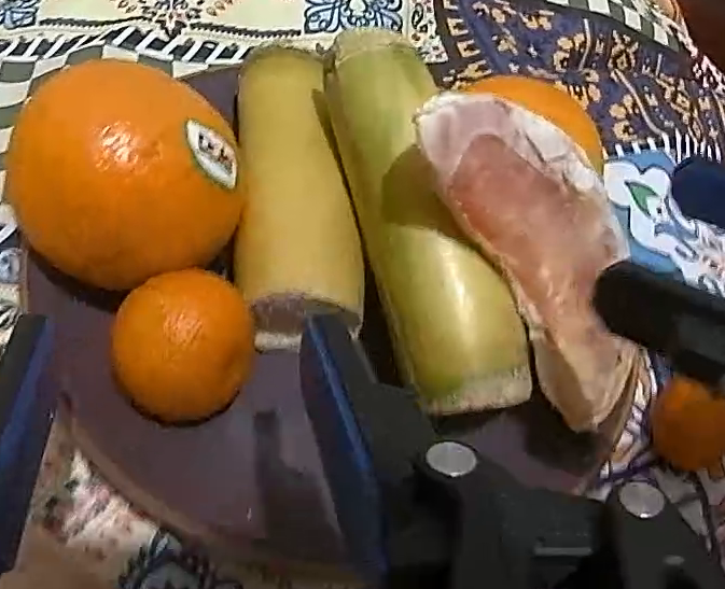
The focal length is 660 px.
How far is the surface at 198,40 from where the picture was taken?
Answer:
25.9 centimetres
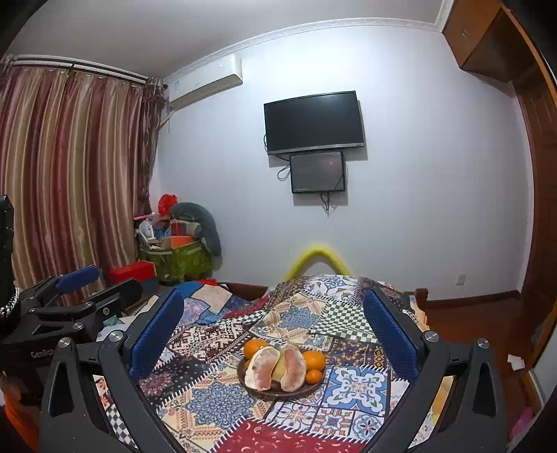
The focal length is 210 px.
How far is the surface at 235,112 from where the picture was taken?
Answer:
167.4 centimetres
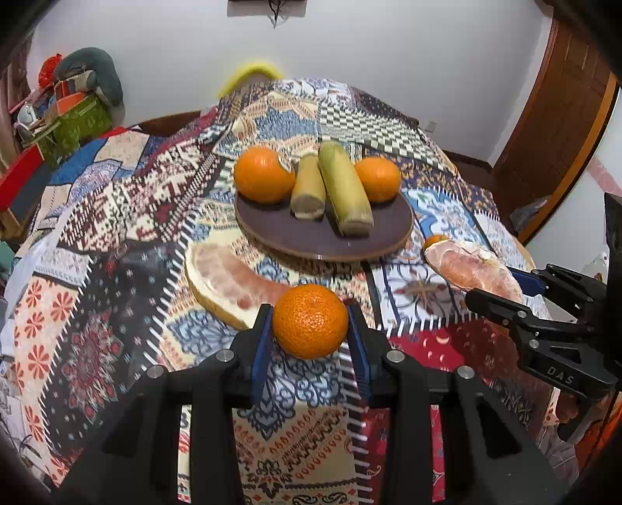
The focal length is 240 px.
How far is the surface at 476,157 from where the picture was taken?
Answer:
173.0 centimetres
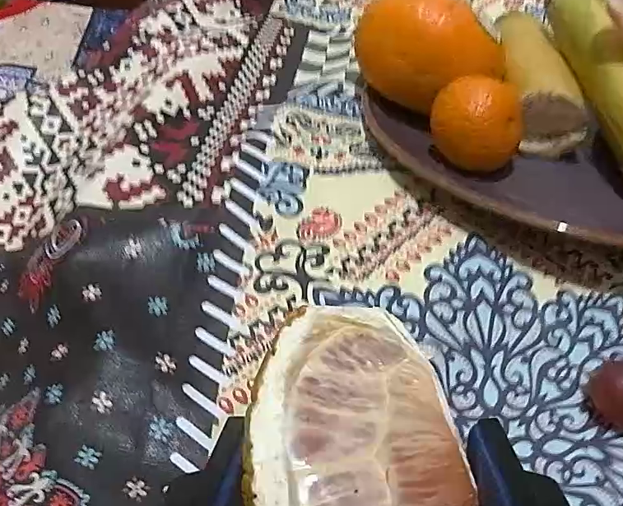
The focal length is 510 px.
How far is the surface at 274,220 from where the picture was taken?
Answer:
18.0 centimetres
